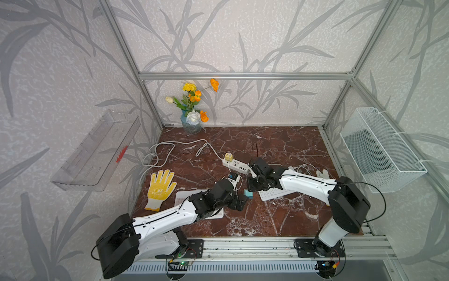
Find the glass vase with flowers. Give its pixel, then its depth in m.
(191, 119), 0.901 m
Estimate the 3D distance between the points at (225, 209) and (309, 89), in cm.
85.6
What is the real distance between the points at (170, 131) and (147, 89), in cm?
31.3
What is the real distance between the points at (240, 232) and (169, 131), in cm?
80.4
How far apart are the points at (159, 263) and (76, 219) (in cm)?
35.8
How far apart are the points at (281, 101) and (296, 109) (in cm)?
13.5
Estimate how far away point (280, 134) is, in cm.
119.3
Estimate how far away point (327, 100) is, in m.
1.13
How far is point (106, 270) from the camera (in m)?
0.40
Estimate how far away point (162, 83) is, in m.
1.02
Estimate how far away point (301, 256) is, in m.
0.73
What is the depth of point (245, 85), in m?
1.04
